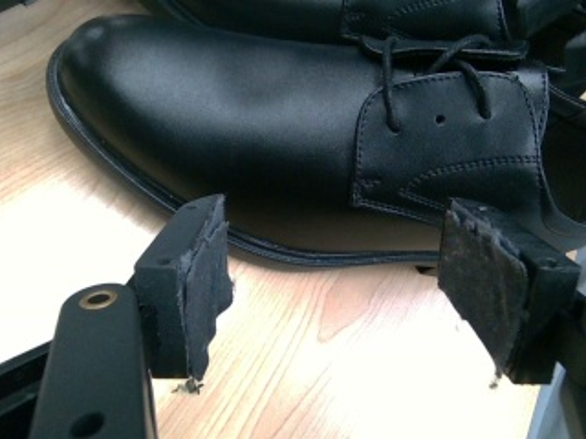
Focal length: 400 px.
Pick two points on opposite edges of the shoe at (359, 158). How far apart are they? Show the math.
True size: about 10.0 cm
Opposite edges: (352, 263), (367, 39)
Apparent size = sqrt((367 - 352)^2 + (263 - 39)^2) = 225 px
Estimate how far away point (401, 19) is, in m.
0.176
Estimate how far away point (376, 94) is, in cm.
15.5
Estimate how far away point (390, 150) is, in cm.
15.6
